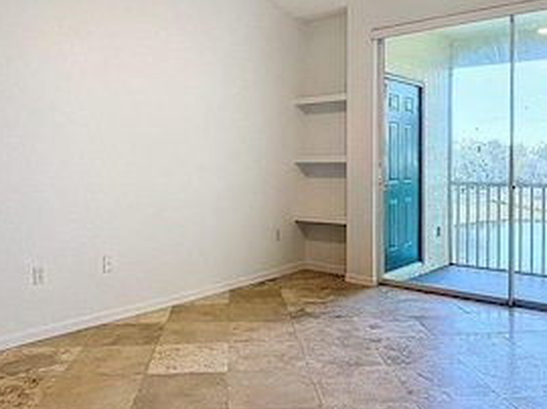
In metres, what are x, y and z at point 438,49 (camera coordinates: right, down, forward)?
(1.78, -1.69, 5.57)

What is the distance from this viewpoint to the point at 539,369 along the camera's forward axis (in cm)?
305

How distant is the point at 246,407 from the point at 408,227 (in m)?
3.43

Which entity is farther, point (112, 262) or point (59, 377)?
point (112, 262)

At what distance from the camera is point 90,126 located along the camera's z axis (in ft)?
12.3

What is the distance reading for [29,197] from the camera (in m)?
3.45

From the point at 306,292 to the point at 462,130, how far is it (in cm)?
245

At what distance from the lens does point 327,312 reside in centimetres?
419

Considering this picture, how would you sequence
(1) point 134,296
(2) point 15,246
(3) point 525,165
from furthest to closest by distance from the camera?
(3) point 525,165
(1) point 134,296
(2) point 15,246

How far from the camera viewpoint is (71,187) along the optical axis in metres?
3.68

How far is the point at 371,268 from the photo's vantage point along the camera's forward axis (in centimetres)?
508

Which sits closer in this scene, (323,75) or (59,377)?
(59,377)

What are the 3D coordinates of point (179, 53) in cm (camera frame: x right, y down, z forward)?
(-78, -127, 431)

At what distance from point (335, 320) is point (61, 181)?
2174 millimetres

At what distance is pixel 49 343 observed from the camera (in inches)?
138

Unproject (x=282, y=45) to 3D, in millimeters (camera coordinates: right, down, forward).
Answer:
(99, -1667, 5369)

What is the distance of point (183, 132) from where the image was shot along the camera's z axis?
4.40m

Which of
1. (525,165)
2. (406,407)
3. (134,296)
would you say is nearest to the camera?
(406,407)

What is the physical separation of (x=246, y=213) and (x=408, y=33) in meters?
2.22

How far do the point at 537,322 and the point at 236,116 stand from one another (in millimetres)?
2984

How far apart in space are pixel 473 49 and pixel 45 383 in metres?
4.78

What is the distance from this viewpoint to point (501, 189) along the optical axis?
557 centimetres

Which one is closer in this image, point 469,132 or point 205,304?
point 205,304
